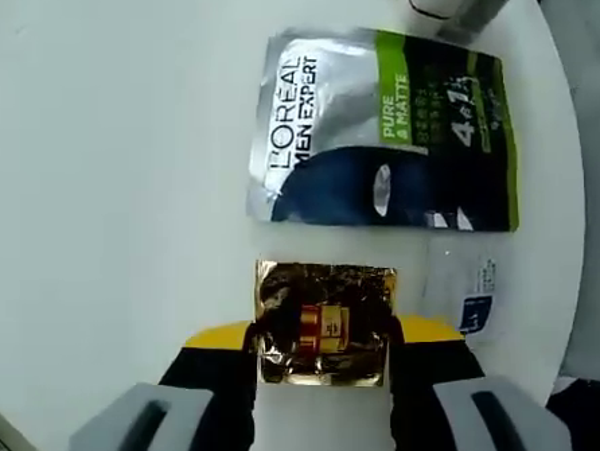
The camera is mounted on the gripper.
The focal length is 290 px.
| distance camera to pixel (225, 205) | 13.7 centimetres |
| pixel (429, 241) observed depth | 13.6 centimetres |
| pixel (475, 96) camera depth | 13.6 centimetres |
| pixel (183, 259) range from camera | 13.6 centimetres |
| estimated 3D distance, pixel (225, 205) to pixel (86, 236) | 9.4 centimetres |
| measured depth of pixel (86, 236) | 13.6 centimetres |
